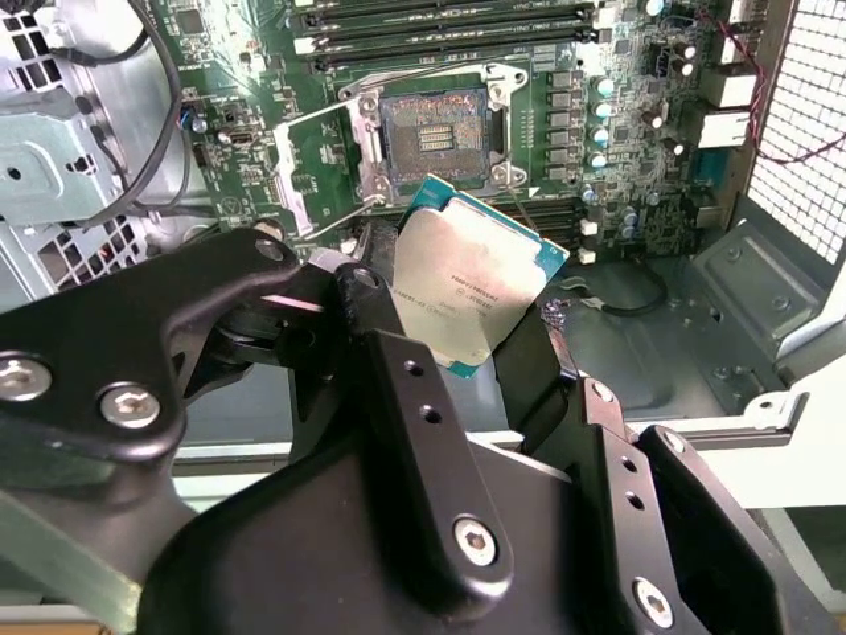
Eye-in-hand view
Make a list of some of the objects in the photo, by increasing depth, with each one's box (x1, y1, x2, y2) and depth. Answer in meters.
- red wire: [699, 11, 846, 165]; 0.255 m
- black RAM slot: [305, 4, 594, 42]; 0.265 m
- black RAM slot: [308, 24, 596, 70]; 0.272 m
- black cable: [50, 29, 149, 67]; 0.282 m
- green motherboard: [151, 0, 728, 259]; 0.288 m
- black cable: [563, 258, 669, 318]; 0.314 m
- black cable: [161, 204, 217, 220]; 0.346 m

